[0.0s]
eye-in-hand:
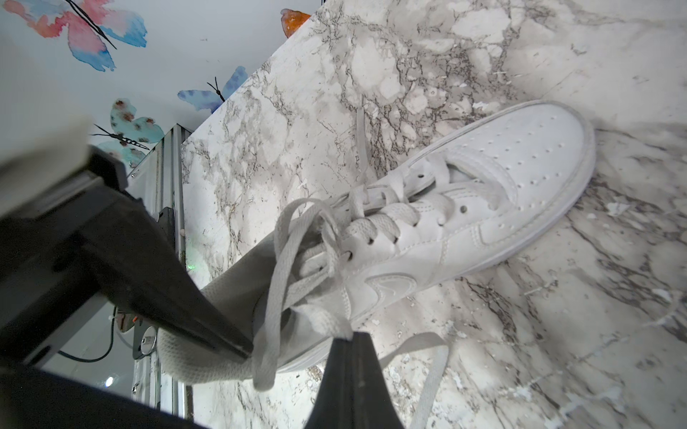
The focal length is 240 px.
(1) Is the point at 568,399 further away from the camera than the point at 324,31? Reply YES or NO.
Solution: NO
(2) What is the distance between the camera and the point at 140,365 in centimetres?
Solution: 30.3 cm
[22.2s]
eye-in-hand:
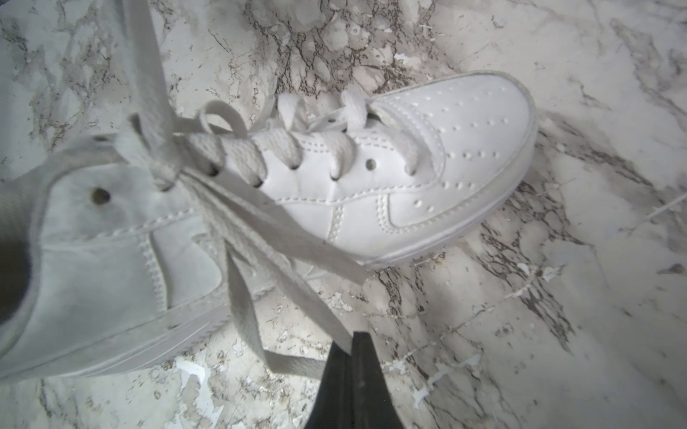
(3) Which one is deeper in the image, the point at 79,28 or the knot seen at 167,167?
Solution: the point at 79,28
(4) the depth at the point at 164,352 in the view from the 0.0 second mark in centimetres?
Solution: 13.2 cm
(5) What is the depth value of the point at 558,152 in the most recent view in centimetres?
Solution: 15.8 cm
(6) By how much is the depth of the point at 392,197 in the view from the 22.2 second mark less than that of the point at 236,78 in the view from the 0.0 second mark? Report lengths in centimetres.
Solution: 39.5 cm
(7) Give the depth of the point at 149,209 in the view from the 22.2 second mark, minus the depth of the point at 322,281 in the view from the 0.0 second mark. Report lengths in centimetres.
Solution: -3.4 cm
